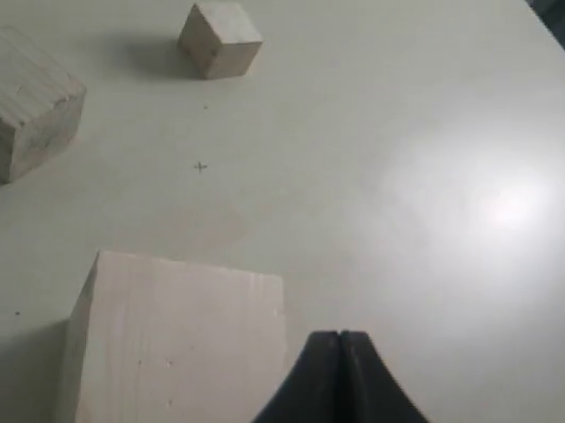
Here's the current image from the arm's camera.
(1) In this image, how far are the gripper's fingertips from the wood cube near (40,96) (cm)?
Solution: 22.8
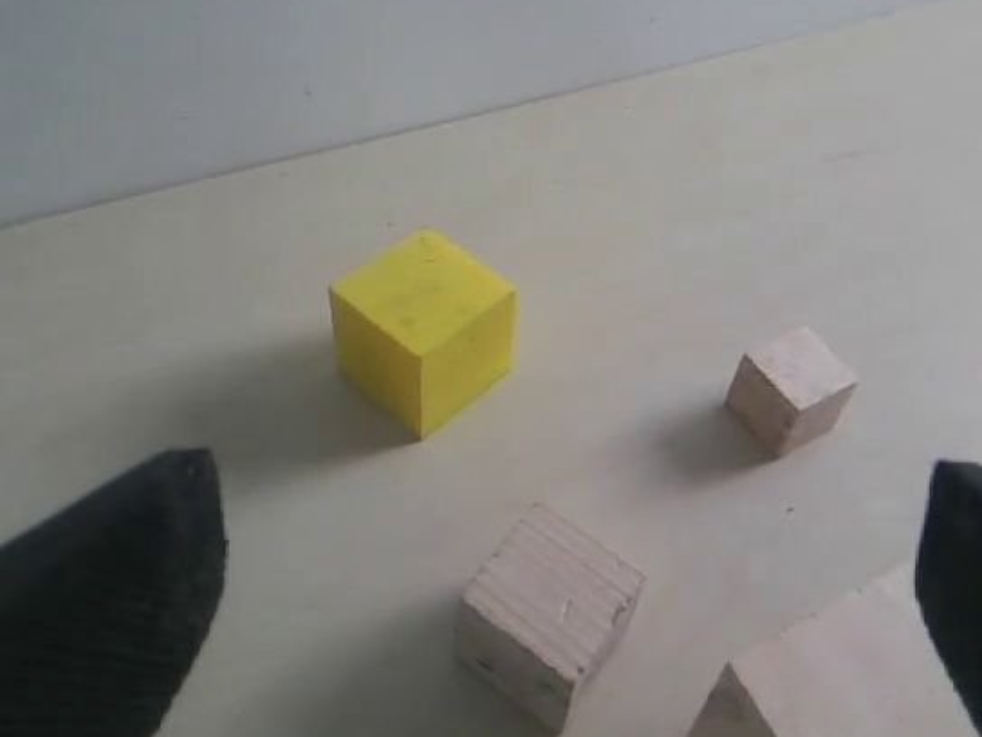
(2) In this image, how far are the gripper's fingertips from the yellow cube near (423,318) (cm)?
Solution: 27.4
